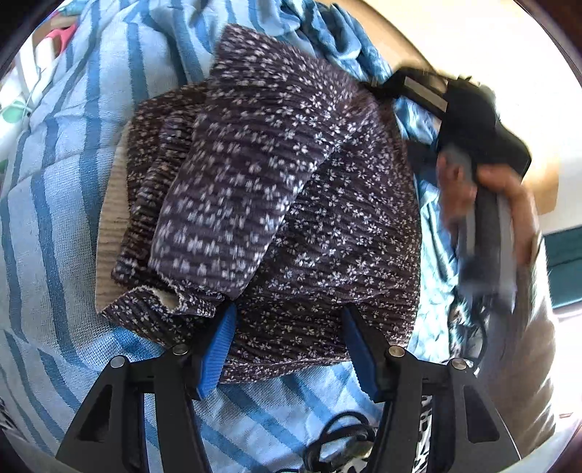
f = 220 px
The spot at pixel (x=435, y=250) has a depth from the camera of 38 cm.
